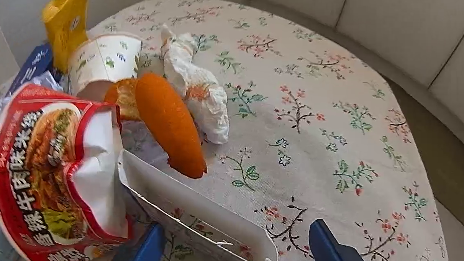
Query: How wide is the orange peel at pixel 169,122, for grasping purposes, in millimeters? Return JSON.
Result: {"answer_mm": 25}
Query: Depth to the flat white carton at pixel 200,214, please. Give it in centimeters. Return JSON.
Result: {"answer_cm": 12}
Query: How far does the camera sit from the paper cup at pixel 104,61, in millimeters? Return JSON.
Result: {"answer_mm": 166}
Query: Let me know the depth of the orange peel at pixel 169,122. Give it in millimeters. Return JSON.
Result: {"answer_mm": 129}
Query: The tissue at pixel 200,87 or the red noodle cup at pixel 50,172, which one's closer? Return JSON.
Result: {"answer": "red noodle cup"}
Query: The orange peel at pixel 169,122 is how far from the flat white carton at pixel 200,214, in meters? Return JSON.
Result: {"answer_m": 0.05}
